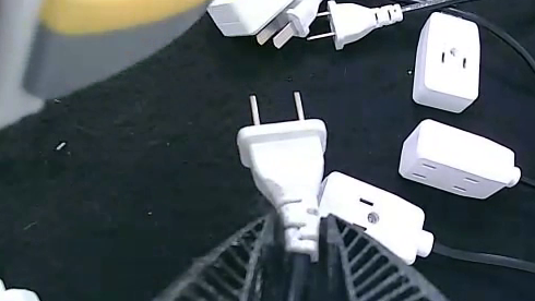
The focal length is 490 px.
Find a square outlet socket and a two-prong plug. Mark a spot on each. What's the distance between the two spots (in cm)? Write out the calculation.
Square outlet socket: pixel (446, 63), depth ≈ 25.1 cm
Two-prong plug: pixel (282, 153), depth ≈ 13.0 cm
Gap in the image plane ≈ 8.4 cm
Depth gap = 25.1 - 13.0 = 12.1 cm
Total distance = √(gap in the image plane² + depth gap²) = √(8.4² + 12.1²) = 14.7 cm
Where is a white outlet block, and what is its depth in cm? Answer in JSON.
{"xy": [459, 159], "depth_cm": 22.4}
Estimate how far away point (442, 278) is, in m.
0.23
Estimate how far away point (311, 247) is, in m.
0.12
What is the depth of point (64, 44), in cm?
8.4
